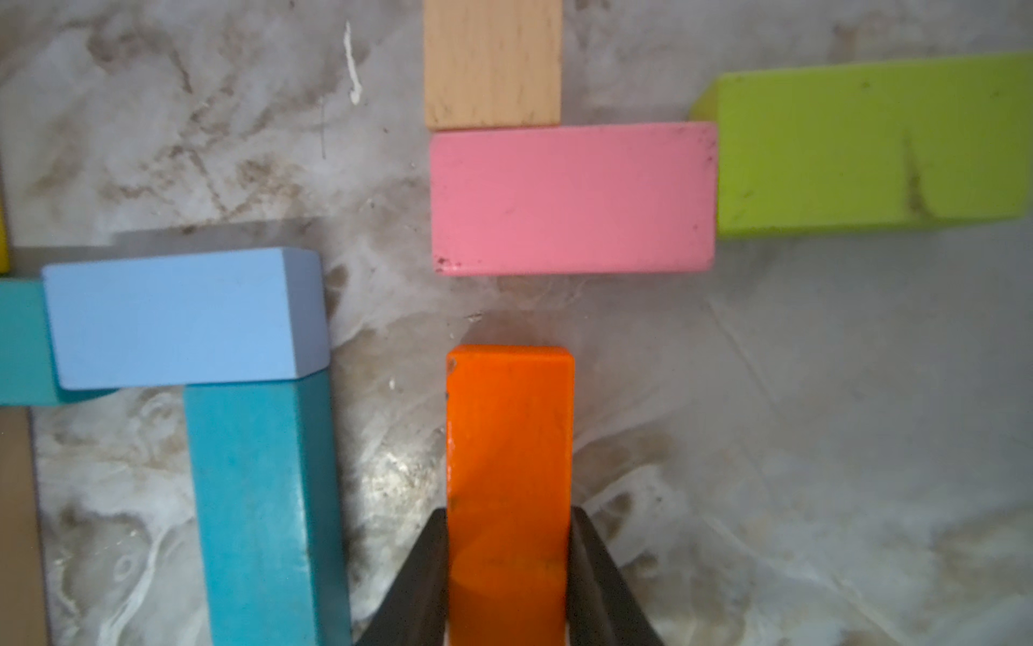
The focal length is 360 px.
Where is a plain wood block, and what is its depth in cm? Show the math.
Location: (491, 61)
Edges: (424, 65), (561, 65)
Apparent span = 561 - 424 = 137 px
Real span ≈ 2.9 cm
Depth = focal length · real span / apparent span = 360 · 2.9 / 137 = 7.6 cm
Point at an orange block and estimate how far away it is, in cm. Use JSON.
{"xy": [509, 447], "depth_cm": 8.1}
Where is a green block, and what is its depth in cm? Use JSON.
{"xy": [871, 146], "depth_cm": 7.3}
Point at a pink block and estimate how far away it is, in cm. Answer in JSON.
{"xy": [573, 198], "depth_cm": 7.7}
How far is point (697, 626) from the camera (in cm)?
9.8
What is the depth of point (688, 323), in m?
0.092
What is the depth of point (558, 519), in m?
0.081
